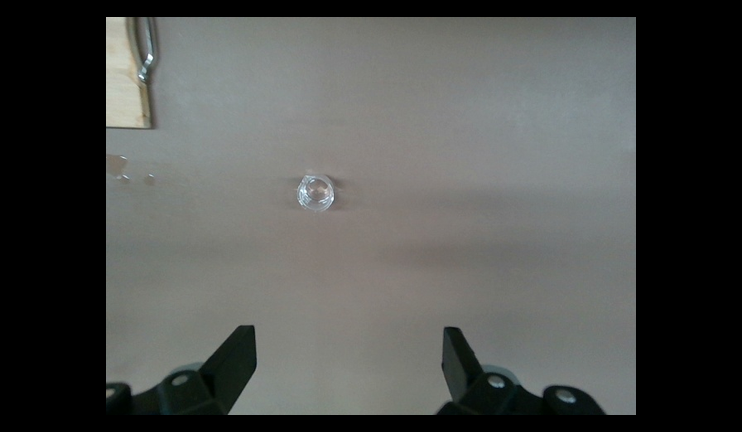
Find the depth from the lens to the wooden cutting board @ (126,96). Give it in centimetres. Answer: around 43.3 centimetres
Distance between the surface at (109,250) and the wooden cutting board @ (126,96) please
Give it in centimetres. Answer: around 24.3 centimetres
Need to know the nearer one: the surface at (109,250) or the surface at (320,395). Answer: the surface at (109,250)
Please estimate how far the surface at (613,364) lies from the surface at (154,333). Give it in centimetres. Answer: around 82.3 centimetres
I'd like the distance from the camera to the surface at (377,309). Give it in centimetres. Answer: around 54.6 centimetres
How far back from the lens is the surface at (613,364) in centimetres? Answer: around 58.9 centimetres
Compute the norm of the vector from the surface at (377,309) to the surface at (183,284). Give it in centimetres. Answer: around 32.1 centimetres
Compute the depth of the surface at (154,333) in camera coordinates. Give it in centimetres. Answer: around 54.2 centimetres
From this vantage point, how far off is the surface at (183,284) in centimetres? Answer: around 52.2 centimetres
